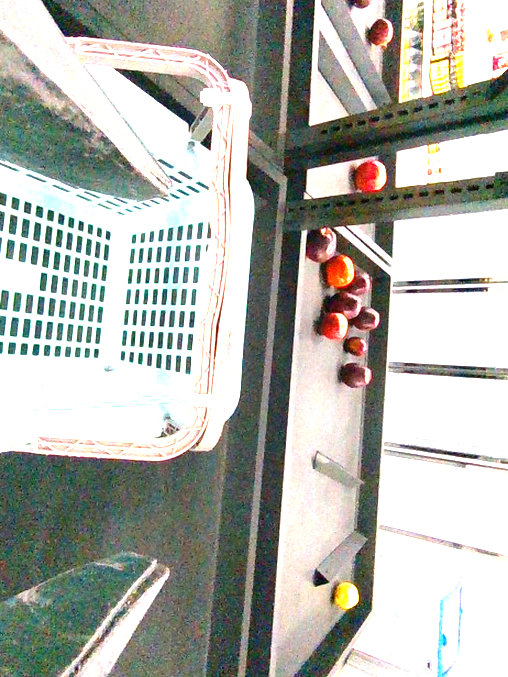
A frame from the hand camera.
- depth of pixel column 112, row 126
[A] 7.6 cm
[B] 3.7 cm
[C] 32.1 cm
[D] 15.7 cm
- A
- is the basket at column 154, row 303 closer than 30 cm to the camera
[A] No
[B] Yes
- A
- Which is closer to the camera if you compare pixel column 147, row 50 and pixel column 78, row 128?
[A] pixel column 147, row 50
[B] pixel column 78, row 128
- B
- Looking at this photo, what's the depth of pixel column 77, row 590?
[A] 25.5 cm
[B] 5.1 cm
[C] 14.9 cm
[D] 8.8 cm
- D
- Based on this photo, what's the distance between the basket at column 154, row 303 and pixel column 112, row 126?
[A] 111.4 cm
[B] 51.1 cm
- B
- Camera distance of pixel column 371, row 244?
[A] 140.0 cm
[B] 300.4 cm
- A
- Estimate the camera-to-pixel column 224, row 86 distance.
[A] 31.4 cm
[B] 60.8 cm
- A
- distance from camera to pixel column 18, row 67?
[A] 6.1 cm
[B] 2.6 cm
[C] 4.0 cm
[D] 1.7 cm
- A
